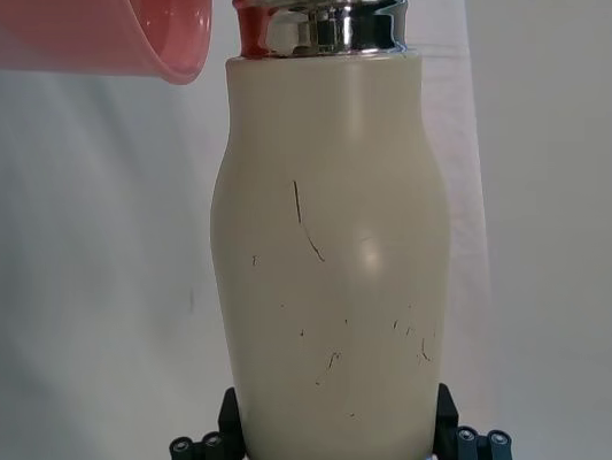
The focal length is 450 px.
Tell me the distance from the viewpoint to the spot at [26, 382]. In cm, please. About 17.3 centimeters.
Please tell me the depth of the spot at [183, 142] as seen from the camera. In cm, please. About 35.4 centimeters.
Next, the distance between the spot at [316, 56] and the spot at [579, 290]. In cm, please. About 72.8 centimeters.
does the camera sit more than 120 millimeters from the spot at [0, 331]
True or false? True.
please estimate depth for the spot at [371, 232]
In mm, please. About 108 millimeters.
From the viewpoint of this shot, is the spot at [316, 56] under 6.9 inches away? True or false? True.
